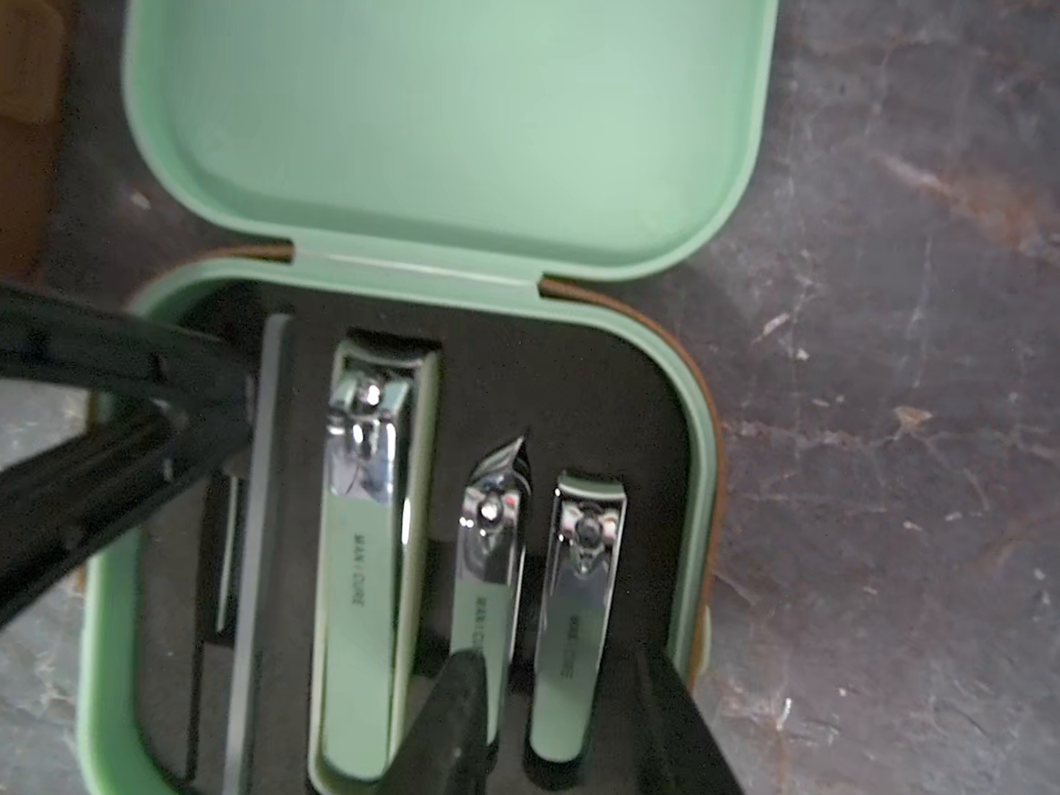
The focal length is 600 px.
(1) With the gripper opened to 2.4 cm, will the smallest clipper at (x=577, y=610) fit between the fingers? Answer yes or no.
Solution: Yes
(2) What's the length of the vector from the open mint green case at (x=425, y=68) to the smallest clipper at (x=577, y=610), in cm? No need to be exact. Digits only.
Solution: 10
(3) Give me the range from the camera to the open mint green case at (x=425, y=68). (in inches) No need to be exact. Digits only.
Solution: 5
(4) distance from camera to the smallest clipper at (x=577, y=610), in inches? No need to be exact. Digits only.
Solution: 5
